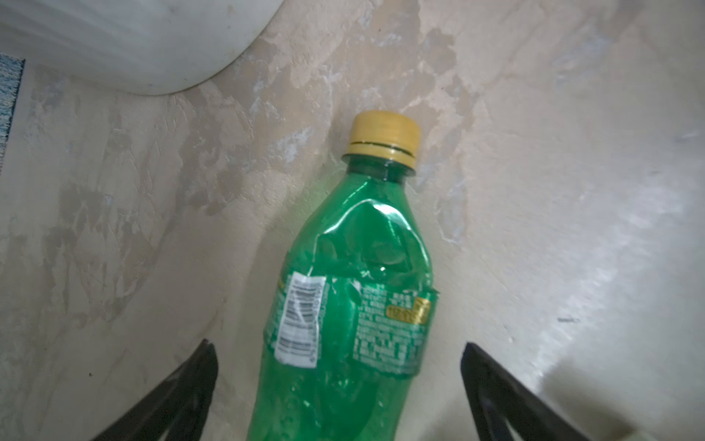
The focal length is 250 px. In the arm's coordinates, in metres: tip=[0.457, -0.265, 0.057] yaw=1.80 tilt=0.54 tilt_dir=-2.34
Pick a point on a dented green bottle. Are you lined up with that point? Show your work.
Dented green bottle: at (351, 305)
Going straight down, the gripper lands at: (336, 355)
Gap right in the image ≈ 0.005 m
Gap up in the image ≈ 0.016 m
Image right, in the arm's axes = (cos(yaw), sin(yaw)) = (cos(1.80), sin(1.80)) = (-0.227, 0.974)
Image up, in the arm's axes = (-sin(yaw), cos(yaw)) = (-0.974, -0.227)
Move = gap right * image right + gap up * image up = 0.005 * (-0.227, 0.974) + 0.016 * (-0.974, -0.227) = (-0.017, 0.001) m
New position = tip + move = (0.457, -0.265) + (-0.017, 0.001) = (0.440, -0.264) m
Distance to move = sqrt((-0.017)^2 + 0.001^2) = 0.017 m
Lined up (within 0.02 m)? 0.017 < 0.02, so yes
